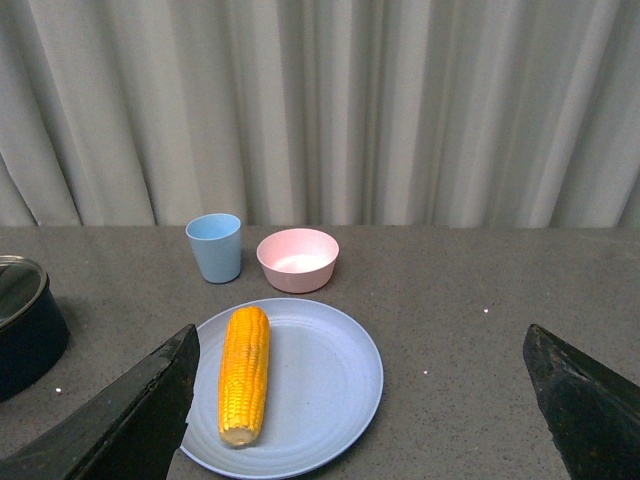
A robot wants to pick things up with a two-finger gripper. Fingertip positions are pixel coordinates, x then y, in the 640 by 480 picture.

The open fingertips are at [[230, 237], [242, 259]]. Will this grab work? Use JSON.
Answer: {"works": true}

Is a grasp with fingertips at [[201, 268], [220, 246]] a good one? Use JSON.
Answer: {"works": true}

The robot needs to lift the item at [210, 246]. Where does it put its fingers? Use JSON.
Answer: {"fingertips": [[193, 262], [247, 241]]}

